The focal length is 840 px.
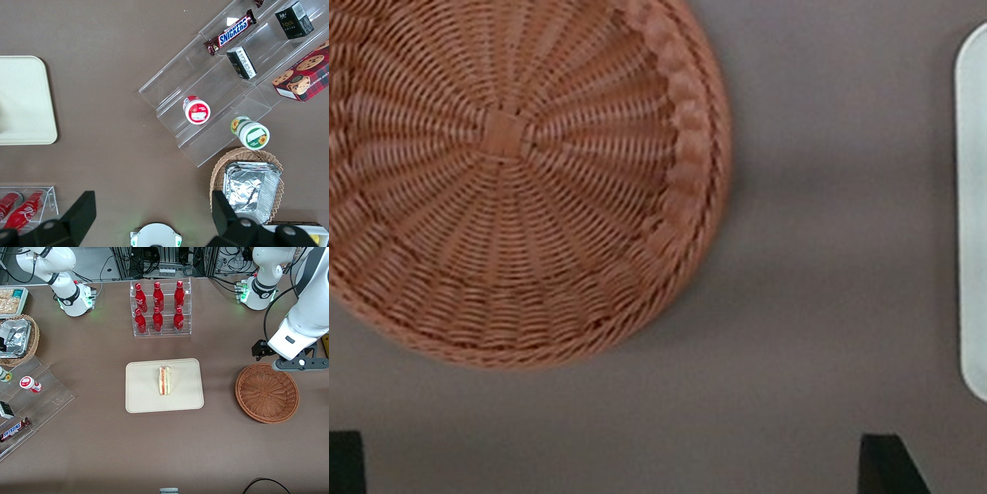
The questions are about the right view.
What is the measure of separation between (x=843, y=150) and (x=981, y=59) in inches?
4.13

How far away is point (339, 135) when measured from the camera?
556mm

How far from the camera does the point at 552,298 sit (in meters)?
0.574

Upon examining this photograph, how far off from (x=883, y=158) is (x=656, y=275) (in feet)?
0.554

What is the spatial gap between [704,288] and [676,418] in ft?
0.327

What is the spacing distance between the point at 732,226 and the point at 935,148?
0.144 m

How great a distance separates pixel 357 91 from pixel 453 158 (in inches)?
3.00

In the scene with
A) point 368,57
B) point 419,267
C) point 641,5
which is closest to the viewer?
point 641,5

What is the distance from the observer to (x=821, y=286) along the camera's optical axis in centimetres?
57.7

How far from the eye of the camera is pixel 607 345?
544 mm

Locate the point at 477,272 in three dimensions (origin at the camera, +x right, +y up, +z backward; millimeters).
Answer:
(-123, -16, -580)

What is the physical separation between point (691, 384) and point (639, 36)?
0.246 m

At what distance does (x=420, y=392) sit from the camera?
0.624 meters

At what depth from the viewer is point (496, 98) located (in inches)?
21.40

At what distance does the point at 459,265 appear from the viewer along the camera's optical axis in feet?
1.903

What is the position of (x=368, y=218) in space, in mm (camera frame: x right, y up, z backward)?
(-195, 21, -573)

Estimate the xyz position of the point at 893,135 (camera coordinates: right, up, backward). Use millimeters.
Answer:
(154, 74, -544)

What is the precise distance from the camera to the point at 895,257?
1.860 feet

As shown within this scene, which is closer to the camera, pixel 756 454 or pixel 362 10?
pixel 362 10

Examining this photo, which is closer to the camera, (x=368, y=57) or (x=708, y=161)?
(x=708, y=161)

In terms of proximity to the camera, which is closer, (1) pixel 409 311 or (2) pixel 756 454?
(1) pixel 409 311

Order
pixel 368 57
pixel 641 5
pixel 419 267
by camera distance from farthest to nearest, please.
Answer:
pixel 419 267
pixel 368 57
pixel 641 5

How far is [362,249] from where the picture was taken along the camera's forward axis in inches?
22.27
